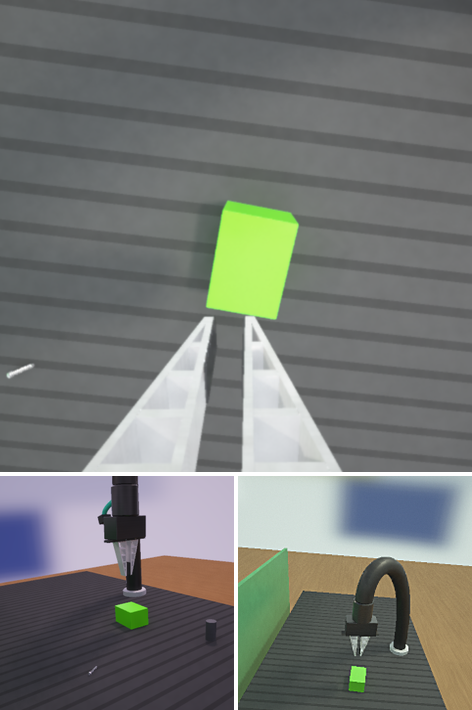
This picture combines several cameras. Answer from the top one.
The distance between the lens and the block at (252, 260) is 24.1 cm.
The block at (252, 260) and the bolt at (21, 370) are 27.6 cm apart.
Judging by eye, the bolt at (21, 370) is 32.9 cm from the camera.
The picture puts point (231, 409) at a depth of 33.6 cm.
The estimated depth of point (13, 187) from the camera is 28.6 cm.
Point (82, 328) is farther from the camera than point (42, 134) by 4.6 cm.
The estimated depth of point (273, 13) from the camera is 24.0 cm.
